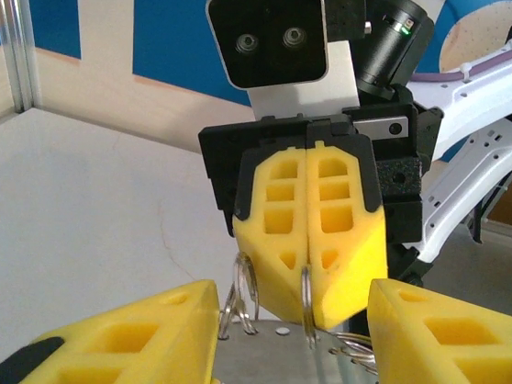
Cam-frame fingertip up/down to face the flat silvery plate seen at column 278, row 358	down
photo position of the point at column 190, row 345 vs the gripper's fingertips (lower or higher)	lower
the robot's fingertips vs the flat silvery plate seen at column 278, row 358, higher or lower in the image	higher
